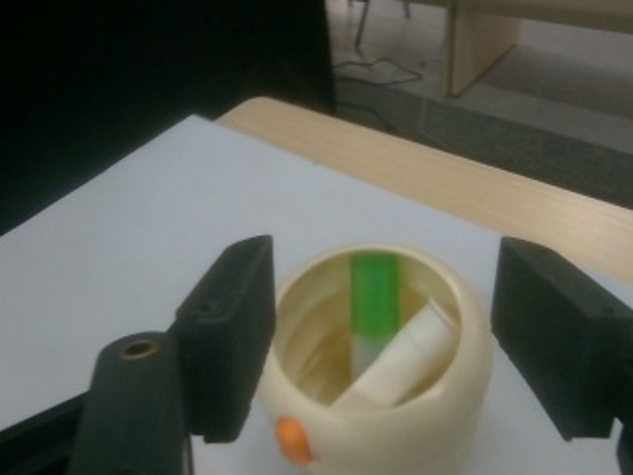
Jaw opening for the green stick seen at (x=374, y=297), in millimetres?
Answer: 22 millimetres.
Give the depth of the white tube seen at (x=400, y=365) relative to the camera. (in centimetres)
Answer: 18.4 centimetres.
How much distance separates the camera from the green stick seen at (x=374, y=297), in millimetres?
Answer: 203 millimetres.
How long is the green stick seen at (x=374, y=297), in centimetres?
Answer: 4.9 centimetres.
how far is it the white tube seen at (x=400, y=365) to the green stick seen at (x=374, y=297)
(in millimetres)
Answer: 34 millimetres.
